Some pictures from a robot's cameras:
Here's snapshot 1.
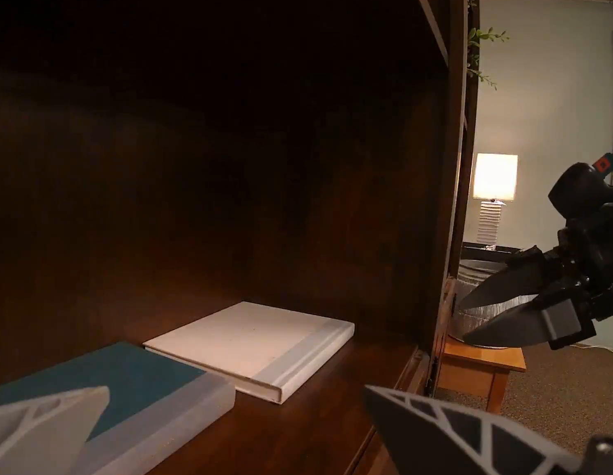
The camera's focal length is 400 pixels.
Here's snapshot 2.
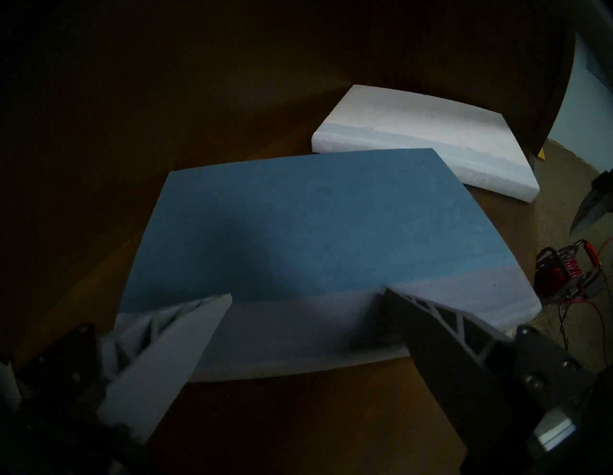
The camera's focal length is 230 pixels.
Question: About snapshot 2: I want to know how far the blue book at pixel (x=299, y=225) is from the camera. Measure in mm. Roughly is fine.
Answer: Somewhere near 150 millimetres.

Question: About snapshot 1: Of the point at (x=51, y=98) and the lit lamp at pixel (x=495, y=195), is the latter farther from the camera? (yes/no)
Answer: yes

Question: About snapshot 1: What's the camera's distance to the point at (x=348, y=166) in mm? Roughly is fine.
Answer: Somewhere near 632 millimetres.

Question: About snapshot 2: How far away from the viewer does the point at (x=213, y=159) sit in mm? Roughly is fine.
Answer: I'd say 225 millimetres.

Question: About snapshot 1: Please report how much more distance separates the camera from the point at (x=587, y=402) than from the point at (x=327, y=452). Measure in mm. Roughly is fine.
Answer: My estimate is 1697 millimetres.

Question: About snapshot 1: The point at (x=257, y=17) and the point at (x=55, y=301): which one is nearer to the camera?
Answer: It looks like the point at (x=55, y=301) is nearer.

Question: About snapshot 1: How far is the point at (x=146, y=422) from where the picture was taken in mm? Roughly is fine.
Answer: Looks like 279 millimetres.

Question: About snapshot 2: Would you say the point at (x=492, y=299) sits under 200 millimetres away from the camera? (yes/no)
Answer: yes

